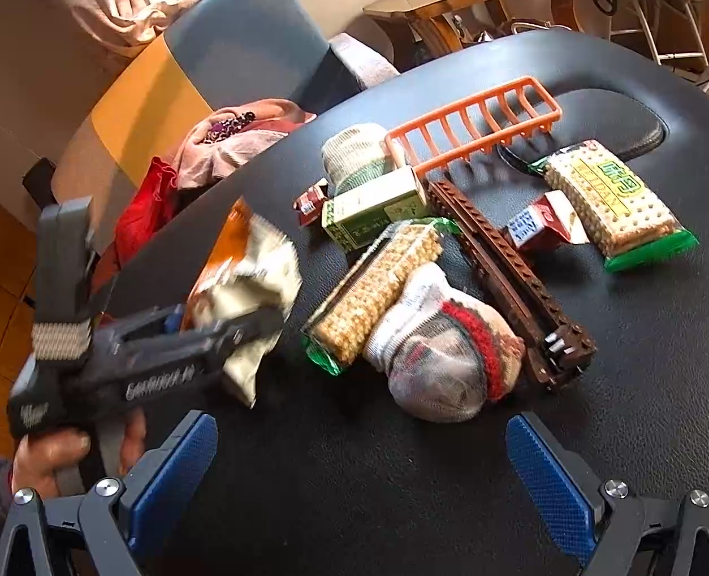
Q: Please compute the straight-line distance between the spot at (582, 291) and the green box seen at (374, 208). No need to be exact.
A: 0.14 m
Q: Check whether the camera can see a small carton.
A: Yes
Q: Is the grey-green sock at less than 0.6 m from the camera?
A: Yes
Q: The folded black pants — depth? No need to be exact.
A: Not visible
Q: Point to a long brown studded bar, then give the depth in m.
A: (509, 276), 0.16 m
